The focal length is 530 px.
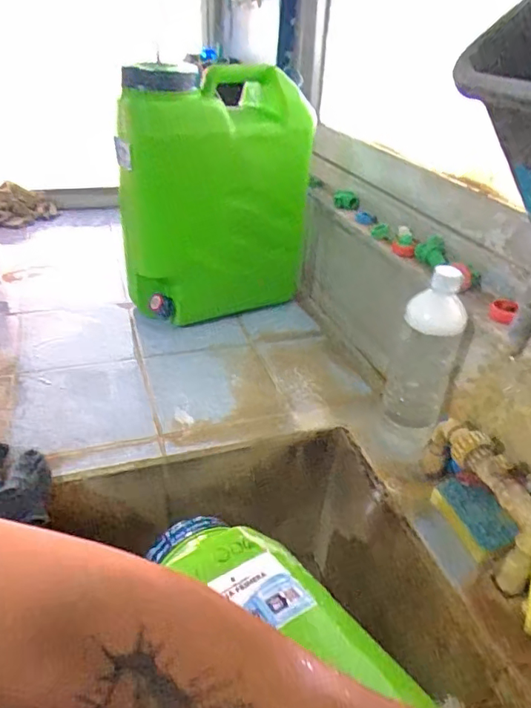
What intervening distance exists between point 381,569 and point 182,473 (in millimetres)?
306

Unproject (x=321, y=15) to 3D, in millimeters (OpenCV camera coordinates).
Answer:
(129, -778, 1209)

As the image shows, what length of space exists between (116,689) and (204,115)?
2.560ft

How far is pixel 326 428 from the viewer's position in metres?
0.809

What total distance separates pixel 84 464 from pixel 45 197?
1.213 m

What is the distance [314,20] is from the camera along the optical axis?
50.09 inches

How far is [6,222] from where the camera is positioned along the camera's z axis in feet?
4.944

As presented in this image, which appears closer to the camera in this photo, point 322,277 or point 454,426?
point 454,426

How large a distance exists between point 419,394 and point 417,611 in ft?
0.904

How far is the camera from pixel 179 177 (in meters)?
0.898

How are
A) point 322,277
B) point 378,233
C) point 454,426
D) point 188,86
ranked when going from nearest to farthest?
point 454,426 < point 188,86 < point 378,233 < point 322,277

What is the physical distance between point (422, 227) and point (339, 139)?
437mm

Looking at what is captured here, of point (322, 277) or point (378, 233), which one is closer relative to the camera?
point (378, 233)

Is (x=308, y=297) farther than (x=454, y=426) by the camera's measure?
Yes

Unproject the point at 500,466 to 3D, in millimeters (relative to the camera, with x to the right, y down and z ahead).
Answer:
(261, 124, 583)

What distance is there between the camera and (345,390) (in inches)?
34.84

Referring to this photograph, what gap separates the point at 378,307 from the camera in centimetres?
92.4

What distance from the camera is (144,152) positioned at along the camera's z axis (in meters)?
0.854

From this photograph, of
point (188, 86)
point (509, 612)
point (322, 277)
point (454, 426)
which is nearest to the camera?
point (509, 612)

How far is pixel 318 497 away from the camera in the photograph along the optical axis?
86.6 cm

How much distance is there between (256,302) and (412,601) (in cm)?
63.9

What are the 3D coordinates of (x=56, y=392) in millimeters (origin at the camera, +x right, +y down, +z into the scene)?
(-336, 63, 848)

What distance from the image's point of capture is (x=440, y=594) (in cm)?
60.9
